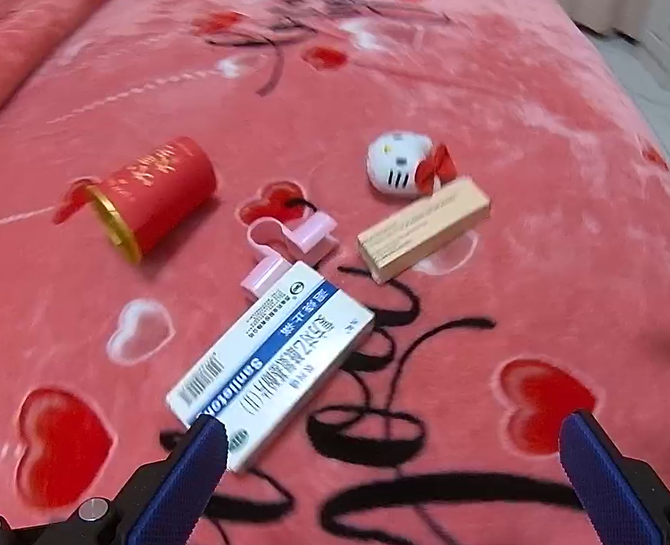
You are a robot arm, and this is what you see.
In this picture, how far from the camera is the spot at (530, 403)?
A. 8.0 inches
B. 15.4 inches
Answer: A
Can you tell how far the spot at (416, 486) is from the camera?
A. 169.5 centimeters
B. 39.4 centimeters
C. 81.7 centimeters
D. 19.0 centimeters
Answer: D
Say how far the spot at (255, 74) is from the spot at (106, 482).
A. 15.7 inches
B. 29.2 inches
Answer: A
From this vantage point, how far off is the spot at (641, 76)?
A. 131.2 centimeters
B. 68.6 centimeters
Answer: A
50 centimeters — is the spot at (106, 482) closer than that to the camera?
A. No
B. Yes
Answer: B
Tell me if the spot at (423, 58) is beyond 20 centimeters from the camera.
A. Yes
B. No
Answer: A
